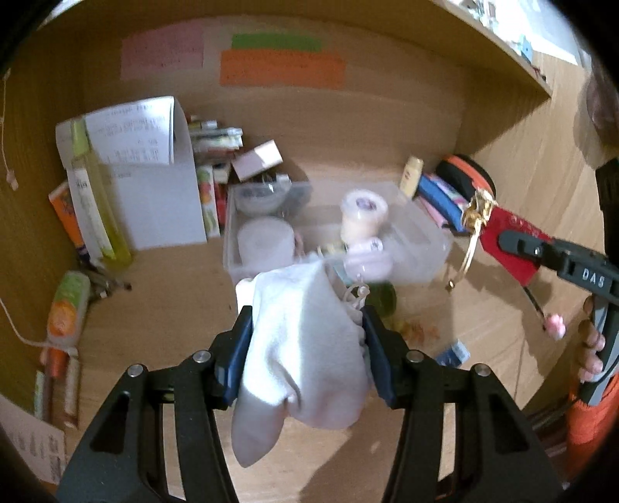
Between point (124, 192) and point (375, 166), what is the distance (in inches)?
18.09

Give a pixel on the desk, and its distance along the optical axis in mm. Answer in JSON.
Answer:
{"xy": [155, 302], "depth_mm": 240}

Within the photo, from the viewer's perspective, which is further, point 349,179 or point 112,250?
point 349,179

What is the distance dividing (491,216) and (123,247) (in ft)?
1.436

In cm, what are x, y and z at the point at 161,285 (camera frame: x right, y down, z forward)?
(-18.7, 4.5, 26.0)

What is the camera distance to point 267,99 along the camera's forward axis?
0.329 metres

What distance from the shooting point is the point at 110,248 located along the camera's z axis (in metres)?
0.239

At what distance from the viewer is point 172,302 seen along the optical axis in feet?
0.801

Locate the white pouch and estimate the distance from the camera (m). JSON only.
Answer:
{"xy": [305, 348], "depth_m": 0.082}

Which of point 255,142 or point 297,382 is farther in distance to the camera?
point 255,142

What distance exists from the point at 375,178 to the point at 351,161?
0.073 m

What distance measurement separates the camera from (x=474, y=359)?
0.211 metres

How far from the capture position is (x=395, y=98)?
0.368m

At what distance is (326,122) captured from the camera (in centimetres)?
38.2

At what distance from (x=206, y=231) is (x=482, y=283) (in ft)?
1.472

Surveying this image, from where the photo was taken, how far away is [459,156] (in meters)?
0.410

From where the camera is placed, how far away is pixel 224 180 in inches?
11.84

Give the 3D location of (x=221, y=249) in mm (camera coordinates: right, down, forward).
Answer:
(-121, -1, 322)

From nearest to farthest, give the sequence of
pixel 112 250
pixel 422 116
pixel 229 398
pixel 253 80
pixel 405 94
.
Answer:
pixel 229 398
pixel 112 250
pixel 253 80
pixel 405 94
pixel 422 116

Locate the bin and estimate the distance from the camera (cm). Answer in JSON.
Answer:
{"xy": [418, 248], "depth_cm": 24.0}
